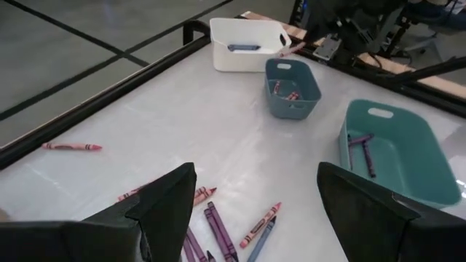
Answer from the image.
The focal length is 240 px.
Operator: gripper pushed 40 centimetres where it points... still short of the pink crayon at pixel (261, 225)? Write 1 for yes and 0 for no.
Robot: 0
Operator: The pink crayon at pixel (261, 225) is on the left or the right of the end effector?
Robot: right
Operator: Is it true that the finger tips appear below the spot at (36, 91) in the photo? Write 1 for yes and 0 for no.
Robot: 1
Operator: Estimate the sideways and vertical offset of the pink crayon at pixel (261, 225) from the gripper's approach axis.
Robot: right by 2.7 centimetres, down by 19.0 centimetres
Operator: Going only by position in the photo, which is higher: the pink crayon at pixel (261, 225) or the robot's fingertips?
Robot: the robot's fingertips
